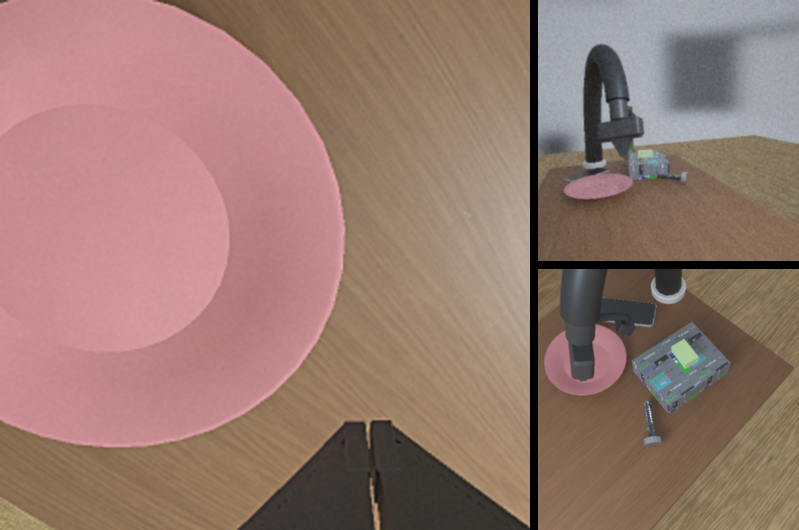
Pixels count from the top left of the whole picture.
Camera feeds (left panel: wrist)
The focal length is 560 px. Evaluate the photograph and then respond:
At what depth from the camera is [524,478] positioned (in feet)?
1.08

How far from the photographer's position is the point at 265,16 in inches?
7.15

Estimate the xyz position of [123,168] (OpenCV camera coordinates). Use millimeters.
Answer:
(-52, -35, 201)

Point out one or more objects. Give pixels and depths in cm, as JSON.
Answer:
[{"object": "plate", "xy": [100, 218], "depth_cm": 21.0}]

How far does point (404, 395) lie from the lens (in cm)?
27.5

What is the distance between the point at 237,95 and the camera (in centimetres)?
17.9

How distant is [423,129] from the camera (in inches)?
8.12

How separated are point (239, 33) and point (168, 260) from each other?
0.09 meters

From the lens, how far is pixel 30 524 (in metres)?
1.63

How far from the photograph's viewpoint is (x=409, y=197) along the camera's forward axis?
220mm

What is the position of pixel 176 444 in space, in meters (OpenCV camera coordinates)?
(-0.047, 0.092, 0.279)

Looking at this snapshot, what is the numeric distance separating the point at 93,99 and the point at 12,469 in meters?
0.21

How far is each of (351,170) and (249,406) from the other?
108 millimetres

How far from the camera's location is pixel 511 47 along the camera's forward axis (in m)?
0.19
